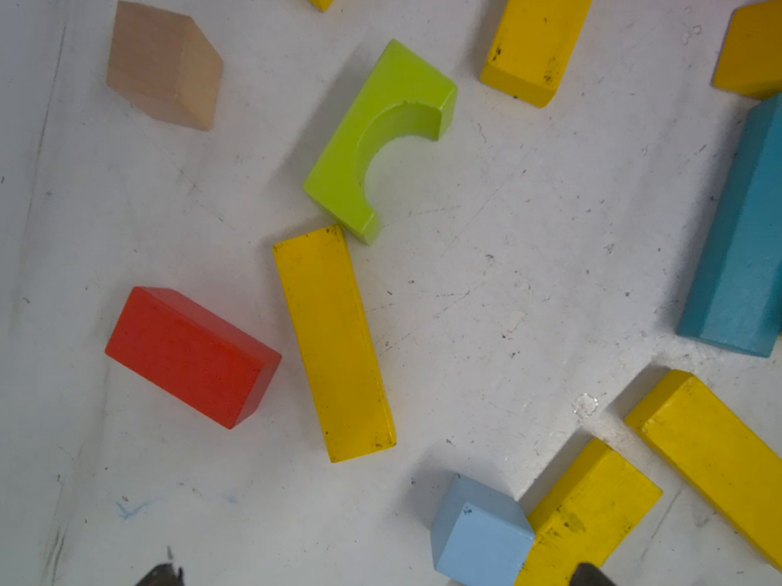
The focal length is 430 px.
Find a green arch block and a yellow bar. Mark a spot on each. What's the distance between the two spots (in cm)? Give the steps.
Green arch block: at (403, 104), depth ≈ 15.6 cm
Yellow bar: at (311, 256), depth ≈ 17.5 cm
Offset in the image plane ≈ 6.0 cm
Depth offset = 17.5 - 15.6 = 1.9 cm
Straight-line distance = √(offset in the image plane² + depth offset²) = √(6.0² + 1.9²) = 6.3 cm
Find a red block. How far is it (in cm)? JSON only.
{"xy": [175, 344], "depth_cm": 16.8}
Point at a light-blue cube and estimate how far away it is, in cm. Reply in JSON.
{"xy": [484, 536], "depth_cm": 16.6}
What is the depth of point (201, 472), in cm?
20.2
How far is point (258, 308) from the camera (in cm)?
19.4
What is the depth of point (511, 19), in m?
0.16
